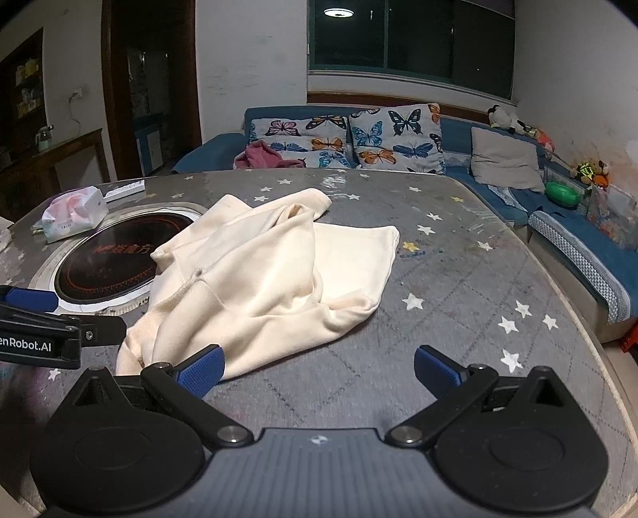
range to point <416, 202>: 0.47 m
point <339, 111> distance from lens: 1.69 m
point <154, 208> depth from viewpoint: 0.47 m
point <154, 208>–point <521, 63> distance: 3.31 m
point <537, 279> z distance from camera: 0.30 m
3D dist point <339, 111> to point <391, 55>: 1.15 m
